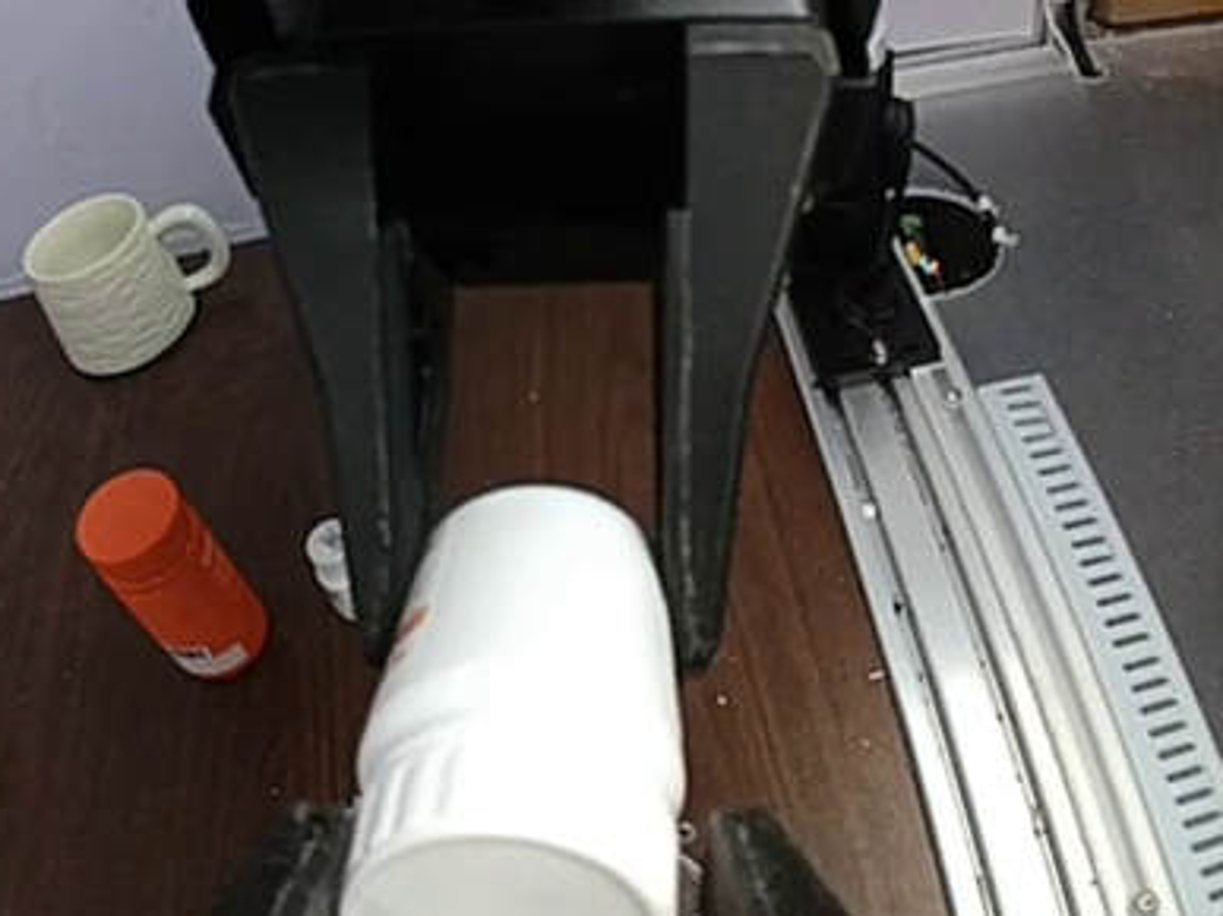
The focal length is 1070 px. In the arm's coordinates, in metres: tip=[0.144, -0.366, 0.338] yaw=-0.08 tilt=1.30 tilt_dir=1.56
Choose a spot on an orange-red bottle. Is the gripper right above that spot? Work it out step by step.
Orange-red bottle: pixel (143, 532)
Where the gripper would land: (531, 860)
Gap right in the image ~ -0.221 m
Gap up in the image ~ 0.228 m
Image right, in the arm's axes = (cos(yaw), sin(yaw)) = (cos(-0.08), sin(-0.08)) = (0.997, -0.080)
Image up, in the arm's axes = (-sin(yaw), cos(yaw)) = (0.080, 0.997)
Move = gap right * image right + gap up * image up = -0.221 * (0.997, -0.080) + 0.228 * (0.080, 0.997) = (-0.202, 0.245) m
New position = tip + move = (0.144, -0.366) + (-0.202, 0.245) = (-0.058, -0.121) m
Distance to move = sqrt((-0.202)**2 + 0.245**2) = 0.318 m
Lined up (within 0.02 m)? 0.318 >= 0.02, so no
